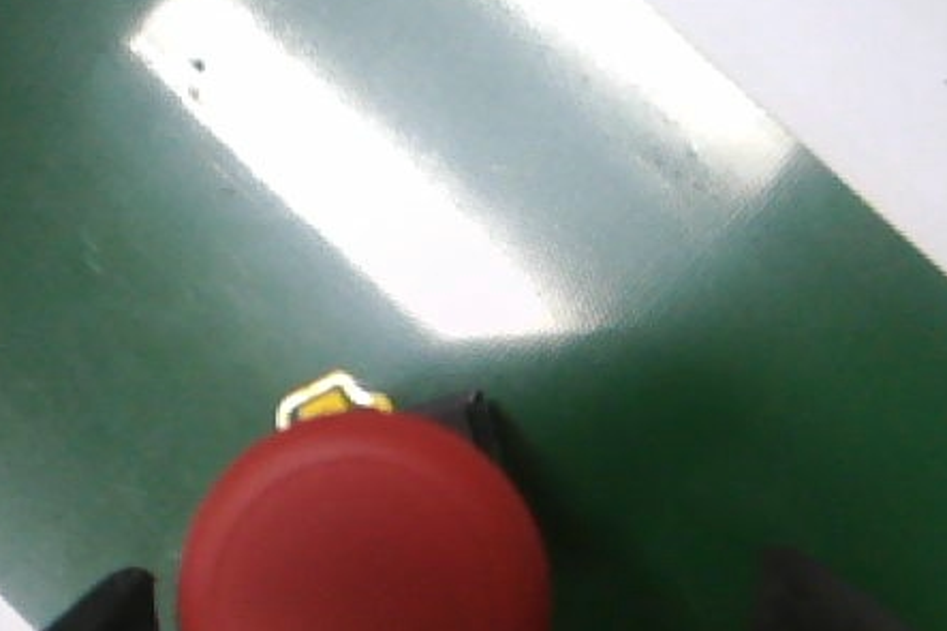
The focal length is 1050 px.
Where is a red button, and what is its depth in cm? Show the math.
Location: (366, 576)
Opposite edges: (180, 603), (550, 603)
Span in pixels = 550 - 180 = 370 px
Physical span ≈ 3.4 cm
Distance from the camera = focal length × physical span / span in pixels = 1050 × 3.4 / 370 = 9.6 cm
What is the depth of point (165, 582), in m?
0.179
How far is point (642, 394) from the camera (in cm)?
17.5
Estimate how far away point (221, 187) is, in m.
0.181
